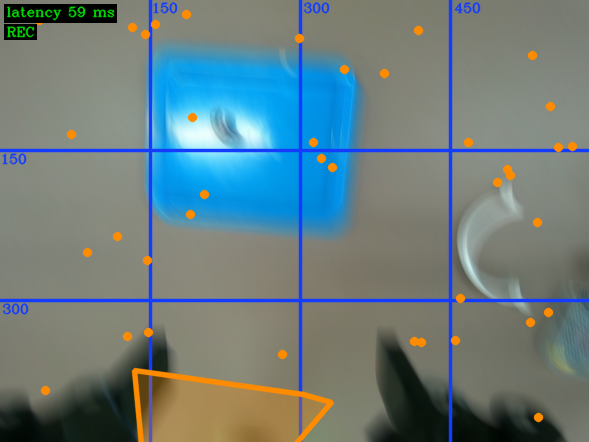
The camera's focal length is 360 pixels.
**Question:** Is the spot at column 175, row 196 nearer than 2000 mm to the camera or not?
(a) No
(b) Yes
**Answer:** (b) Yes

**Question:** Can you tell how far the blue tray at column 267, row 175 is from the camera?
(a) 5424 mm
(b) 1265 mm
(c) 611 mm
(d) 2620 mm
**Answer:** (c) 611 mm

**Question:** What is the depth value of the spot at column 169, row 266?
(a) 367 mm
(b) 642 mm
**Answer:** (b) 642 mm

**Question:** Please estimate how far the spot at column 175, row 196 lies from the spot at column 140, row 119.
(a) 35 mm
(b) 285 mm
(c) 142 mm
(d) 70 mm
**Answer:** (c) 142 mm

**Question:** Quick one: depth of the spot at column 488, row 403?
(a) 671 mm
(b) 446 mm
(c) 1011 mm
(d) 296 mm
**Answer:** (a) 671 mm

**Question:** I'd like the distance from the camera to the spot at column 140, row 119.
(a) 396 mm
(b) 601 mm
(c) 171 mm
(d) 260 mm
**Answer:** (b) 601 mm

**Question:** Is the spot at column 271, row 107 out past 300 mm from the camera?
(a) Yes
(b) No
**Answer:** (a) Yes

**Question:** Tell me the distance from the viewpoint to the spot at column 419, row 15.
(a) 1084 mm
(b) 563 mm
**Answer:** (b) 563 mm

